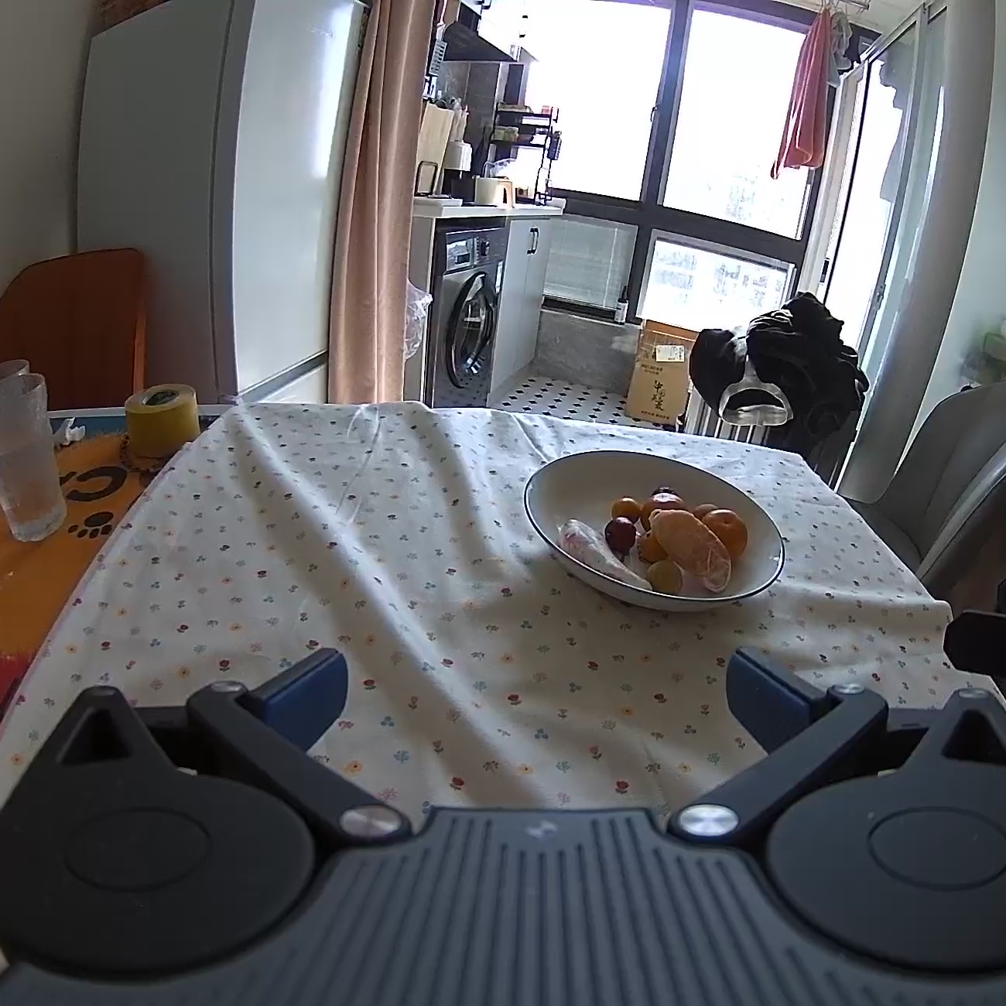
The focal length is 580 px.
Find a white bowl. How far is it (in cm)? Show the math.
Pixel: (577, 487)
Opposite edges: (524, 500), (782, 564)
Size in pixels = √((782 − 524)² + (564 − 500)²) = 266 px
Physical size ≈ 20.4 cm
Distance = focal length × physical size / size in pixels = 580 × 20.4 / 266 = 44.5 cm
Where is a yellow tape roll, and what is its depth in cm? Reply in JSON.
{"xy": [160, 417], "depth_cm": 46.6}
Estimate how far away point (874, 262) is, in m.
1.39
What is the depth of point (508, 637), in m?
0.36
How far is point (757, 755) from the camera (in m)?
0.30
